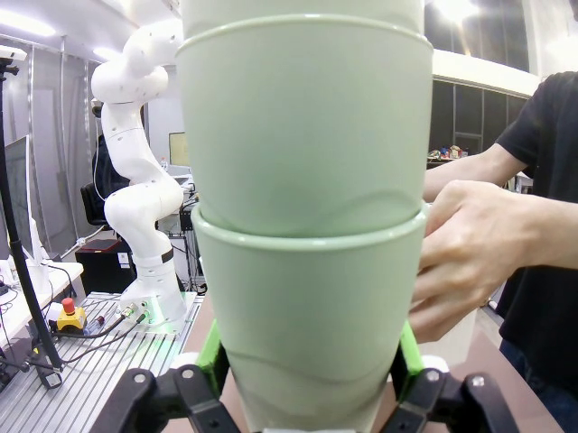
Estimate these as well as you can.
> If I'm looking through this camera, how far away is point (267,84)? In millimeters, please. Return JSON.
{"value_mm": 56}
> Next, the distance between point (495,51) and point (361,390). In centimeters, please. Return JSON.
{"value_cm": 710.3}
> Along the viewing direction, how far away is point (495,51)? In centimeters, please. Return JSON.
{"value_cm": 476.7}
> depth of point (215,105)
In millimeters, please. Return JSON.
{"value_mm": 61}
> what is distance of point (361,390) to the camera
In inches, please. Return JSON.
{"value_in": 3.6}
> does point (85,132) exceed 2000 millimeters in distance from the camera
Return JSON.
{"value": true}
